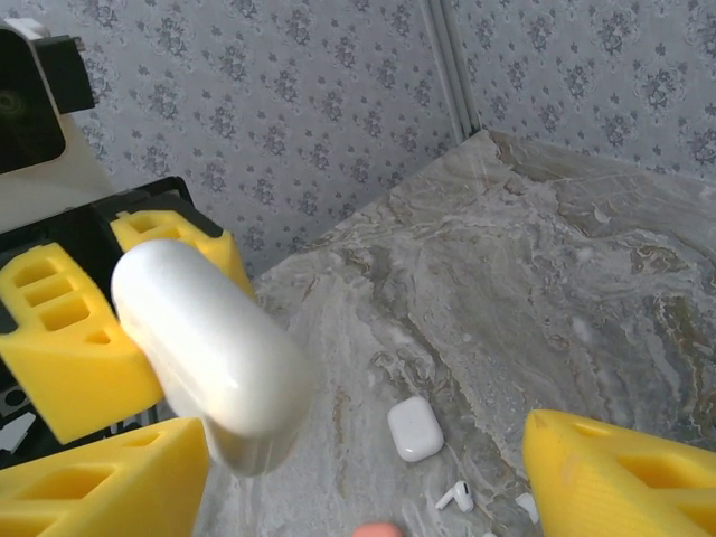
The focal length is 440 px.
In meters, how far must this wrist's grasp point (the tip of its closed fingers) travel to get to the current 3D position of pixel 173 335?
0.046

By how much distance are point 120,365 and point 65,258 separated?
5.0 centimetres

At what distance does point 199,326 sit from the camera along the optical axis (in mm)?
93

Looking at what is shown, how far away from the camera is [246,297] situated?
0.103 meters

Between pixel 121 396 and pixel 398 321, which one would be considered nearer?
pixel 121 396

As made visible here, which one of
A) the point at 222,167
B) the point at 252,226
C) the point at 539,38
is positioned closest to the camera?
the point at 539,38

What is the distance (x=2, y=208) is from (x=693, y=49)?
615 mm

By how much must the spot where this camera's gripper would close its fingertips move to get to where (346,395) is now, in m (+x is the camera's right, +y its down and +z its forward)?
(-0.016, 0.106, 0.393)

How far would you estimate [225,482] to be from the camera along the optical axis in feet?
1.512

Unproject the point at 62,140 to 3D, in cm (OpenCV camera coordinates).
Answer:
(-10.4, -4.5, 15.1)

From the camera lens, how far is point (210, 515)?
439 millimetres

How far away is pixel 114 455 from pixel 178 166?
67.1cm

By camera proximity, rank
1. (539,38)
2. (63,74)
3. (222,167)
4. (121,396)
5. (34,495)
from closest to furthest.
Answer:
(34,495), (121,396), (63,74), (539,38), (222,167)

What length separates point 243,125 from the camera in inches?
27.22

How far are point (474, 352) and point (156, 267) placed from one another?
41.0 cm

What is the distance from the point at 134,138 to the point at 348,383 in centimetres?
46.6

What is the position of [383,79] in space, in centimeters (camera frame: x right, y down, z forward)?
(4.2, -33.4, 76.8)

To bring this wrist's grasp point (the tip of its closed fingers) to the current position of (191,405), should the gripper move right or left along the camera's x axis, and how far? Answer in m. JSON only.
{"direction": "left", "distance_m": 0.038}

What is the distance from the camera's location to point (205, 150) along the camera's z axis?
2.230 ft

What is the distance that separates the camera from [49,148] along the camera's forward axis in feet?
0.488

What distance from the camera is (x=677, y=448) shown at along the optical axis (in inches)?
2.82

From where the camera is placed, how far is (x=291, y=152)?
74.6 cm

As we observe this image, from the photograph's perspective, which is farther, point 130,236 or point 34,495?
point 130,236

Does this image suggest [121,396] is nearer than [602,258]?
Yes

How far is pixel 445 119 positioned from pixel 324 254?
385mm

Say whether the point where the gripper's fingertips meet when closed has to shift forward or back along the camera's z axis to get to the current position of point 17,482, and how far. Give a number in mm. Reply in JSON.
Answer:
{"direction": "back", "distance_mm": 28}

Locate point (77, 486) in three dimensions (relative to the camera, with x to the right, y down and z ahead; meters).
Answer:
(-0.047, 0.036, 0.072)
